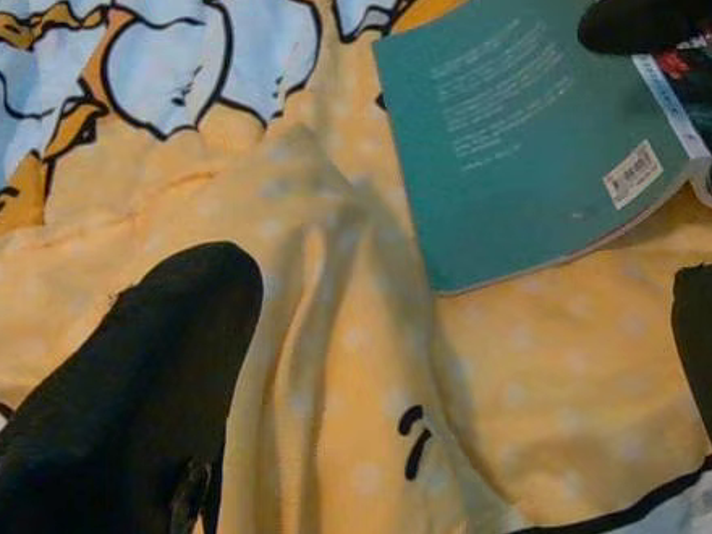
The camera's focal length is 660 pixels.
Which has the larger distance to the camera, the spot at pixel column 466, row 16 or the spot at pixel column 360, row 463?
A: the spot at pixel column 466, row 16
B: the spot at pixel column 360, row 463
A
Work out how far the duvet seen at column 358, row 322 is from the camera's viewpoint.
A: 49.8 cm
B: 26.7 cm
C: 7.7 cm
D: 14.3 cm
B
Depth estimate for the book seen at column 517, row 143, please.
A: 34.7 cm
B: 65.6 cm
A
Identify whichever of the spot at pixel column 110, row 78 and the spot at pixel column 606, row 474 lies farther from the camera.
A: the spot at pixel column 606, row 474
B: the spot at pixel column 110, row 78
B
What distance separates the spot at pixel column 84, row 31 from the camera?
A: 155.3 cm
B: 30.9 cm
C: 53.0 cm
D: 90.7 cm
C
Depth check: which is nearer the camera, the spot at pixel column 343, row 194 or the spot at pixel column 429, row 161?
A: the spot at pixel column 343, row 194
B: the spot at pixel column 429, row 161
A
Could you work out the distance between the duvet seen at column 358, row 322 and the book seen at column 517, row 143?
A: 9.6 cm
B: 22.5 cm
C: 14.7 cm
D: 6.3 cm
C
